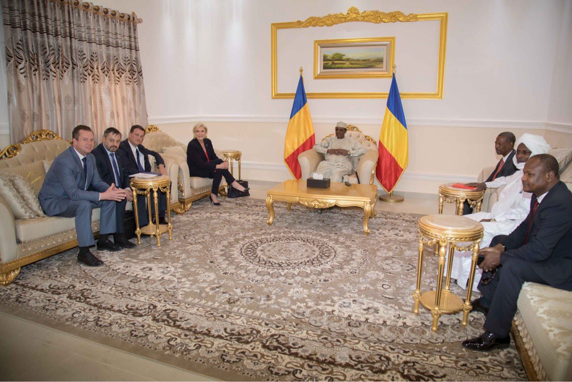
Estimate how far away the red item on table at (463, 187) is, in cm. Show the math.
Opposite edges: (451, 185), (475, 188)
Actual size ~ 25.3 cm
Size in pixels = sqrt((475 - 451)**2 + (188 - 185)**2) = 24 px
Focal length ~ 370 px
Distance from the camera = focal length * actual size / size in pixels = 370 * 25.3 / 24 = 390.0 cm
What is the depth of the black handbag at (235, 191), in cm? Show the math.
Opposite edges: (227, 189), (249, 189)
Actual size ~ 35.8 cm
Size in pixels = 249 - 227 = 22 px
Distance from the camera = focal length * actual size / size in pixels = 370 * 35.8 / 22 = 602.1 cm
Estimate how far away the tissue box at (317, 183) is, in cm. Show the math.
Opposite edges: (306, 182), (330, 184)
Actual size ~ 30.2 cm
Size in pixels = sqrt((330 - 306)**2 + (184 - 182)**2) = 24 px
Distance from the camera = focal length * actual size / size in pixels = 370 * 30.2 / 24 = 465.6 cm
